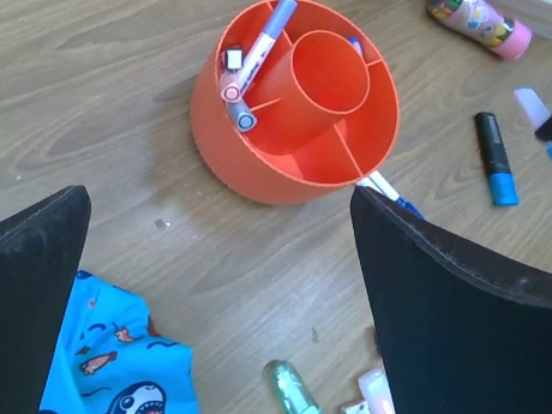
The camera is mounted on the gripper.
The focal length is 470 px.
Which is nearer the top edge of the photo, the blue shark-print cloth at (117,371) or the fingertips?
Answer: the fingertips
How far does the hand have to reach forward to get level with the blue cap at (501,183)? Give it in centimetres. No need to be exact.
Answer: 20
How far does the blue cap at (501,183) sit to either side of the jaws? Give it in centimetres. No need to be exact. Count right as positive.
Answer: +28
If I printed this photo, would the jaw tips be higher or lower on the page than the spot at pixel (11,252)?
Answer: higher
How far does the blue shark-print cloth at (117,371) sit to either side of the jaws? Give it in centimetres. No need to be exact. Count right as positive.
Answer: -7
